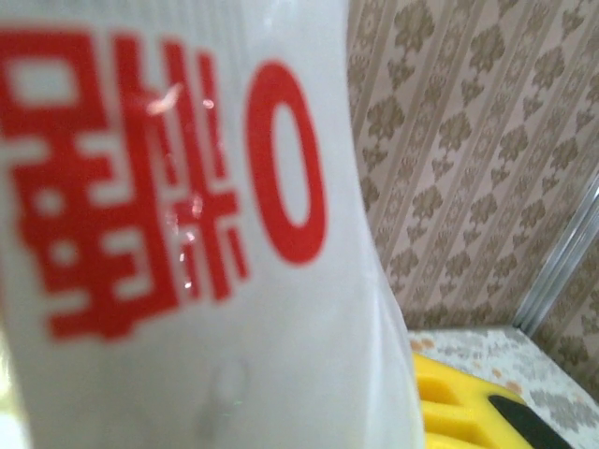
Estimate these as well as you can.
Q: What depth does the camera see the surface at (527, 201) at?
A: roughly 0.760 m
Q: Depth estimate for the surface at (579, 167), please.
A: roughly 0.756 m
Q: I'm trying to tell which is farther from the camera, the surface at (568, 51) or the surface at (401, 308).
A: the surface at (401, 308)
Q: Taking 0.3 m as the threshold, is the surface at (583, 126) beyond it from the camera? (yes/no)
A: yes
